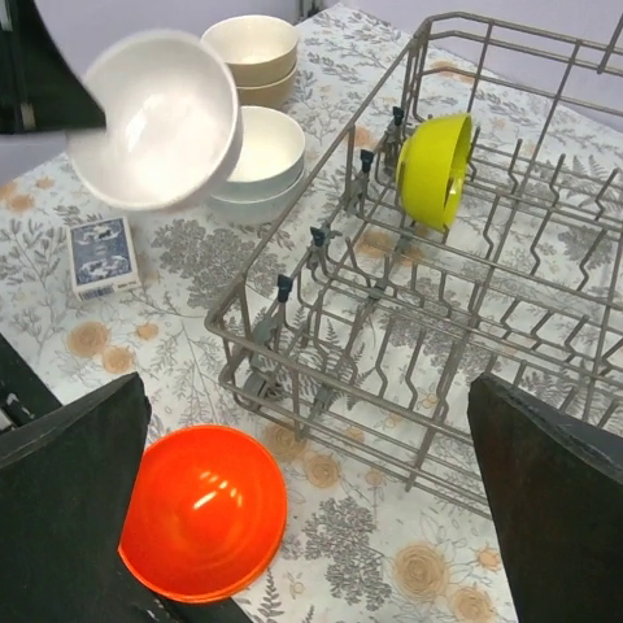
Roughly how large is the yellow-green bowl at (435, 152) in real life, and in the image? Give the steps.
Actual size: about 9.6 cm
Opposite edges: (419, 223), (443, 116)
Apparent size = sqrt((443 - 419)^2 + (223 - 116)^2) = 110 px
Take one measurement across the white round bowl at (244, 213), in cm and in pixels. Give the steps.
Actual size: about 8.6 cm
Opposite edges: (217, 215), (299, 193)
Apparent size = sqrt((299 - 217)^2 + (215 - 193)^2) = 85 px
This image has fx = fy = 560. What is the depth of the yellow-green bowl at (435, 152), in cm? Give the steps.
Distance from the camera = focal length * actual size / apparent size = 560 * 9.6 / 110 = 48.9 cm
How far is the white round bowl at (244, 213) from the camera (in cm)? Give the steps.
Distance from the camera = focal length * actual size / apparent size = 560 * 8.6 / 85 = 56.7 cm
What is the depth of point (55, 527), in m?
0.097
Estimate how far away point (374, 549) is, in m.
0.425
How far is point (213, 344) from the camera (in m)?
0.530
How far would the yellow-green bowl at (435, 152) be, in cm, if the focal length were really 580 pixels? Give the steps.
Distance from the camera = focal length * actual size / apparent size = 580 * 9.6 / 110 = 50.6 cm
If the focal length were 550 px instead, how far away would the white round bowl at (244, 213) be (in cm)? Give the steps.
Distance from the camera = focal length * actual size / apparent size = 550 * 8.6 / 85 = 55.6 cm
